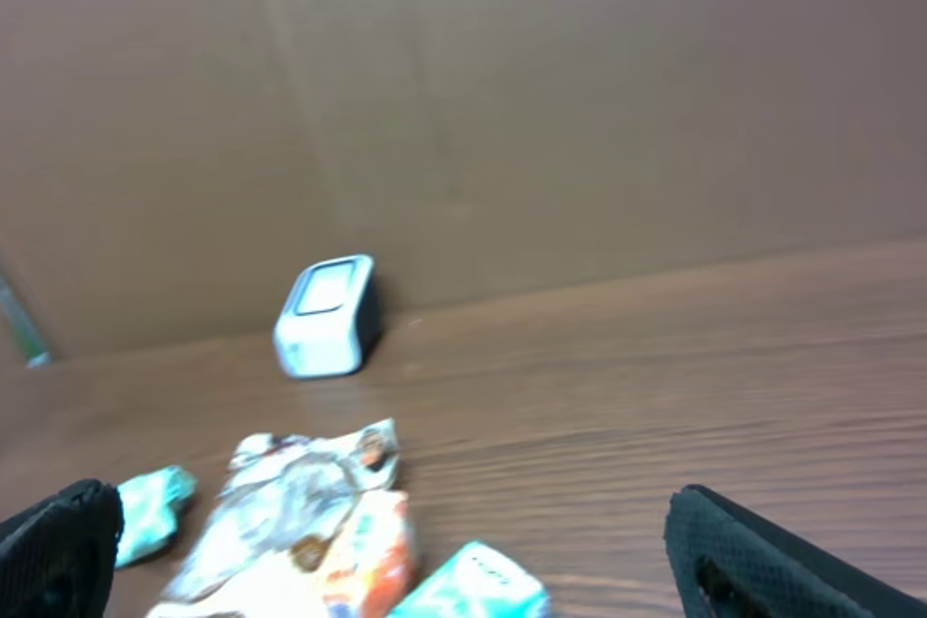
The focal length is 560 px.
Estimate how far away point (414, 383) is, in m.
0.53
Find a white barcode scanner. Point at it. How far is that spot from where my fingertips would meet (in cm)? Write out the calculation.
Where the fingertips would meet: pixel (402, 511), depth ≈ 9.5 cm
White barcode scanner: pixel (330, 318), depth ≈ 57.3 cm
Ahead = object depth - fingertip depth = 57.3 - 9.5 = 47.8 cm
Right of the fingertips ≈ -7.5 cm
Down from the fingertips ≈ -2.3 cm
Straight-line distance = √(ahead² + right² + down²) = √(47.8² + (-7.5)² + (-2.3)²) = 48.4 cm
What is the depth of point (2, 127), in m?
0.78
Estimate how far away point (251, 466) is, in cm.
42.0
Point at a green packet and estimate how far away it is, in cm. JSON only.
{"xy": [483, 586], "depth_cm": 27.3}
